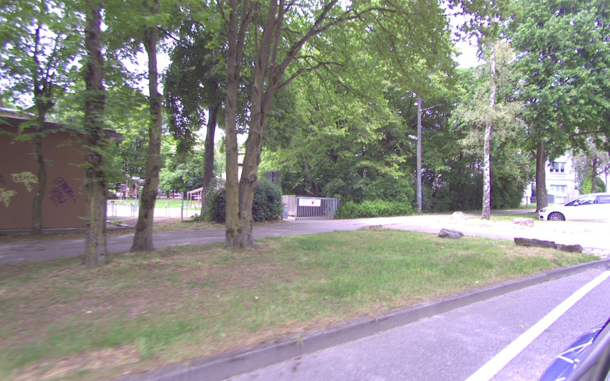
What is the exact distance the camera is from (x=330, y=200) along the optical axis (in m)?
25.1

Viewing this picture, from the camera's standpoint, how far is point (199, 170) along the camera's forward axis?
16834 mm

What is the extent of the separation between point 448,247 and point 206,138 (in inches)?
2315

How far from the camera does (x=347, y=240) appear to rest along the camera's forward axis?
9.85 metres

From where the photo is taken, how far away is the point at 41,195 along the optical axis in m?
10.5

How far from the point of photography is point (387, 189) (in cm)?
2252

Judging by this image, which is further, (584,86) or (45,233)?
(584,86)

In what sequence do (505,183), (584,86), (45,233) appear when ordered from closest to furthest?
(45,233)
(584,86)
(505,183)

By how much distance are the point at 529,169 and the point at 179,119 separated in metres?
31.7

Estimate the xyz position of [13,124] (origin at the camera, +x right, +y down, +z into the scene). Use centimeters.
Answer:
(-1001, -218, 1146)

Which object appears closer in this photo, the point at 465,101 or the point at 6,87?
the point at 6,87

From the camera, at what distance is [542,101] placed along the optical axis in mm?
17668

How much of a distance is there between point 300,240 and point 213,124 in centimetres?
1270

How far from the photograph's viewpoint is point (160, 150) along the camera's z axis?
7.65 metres

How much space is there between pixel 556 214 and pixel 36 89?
23706 mm

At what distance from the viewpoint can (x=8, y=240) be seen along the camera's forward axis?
9683 millimetres

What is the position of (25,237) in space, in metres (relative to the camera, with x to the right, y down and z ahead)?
(-8.40, 1.36, 10.09)

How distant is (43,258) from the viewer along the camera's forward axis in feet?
22.9

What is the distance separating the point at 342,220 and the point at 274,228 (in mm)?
5483

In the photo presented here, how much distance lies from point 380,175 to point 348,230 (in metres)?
10.3

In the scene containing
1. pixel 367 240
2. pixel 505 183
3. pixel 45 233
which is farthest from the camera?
pixel 505 183

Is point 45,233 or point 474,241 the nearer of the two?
point 474,241

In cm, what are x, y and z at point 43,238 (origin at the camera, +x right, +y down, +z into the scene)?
(-781, 139, 1006)
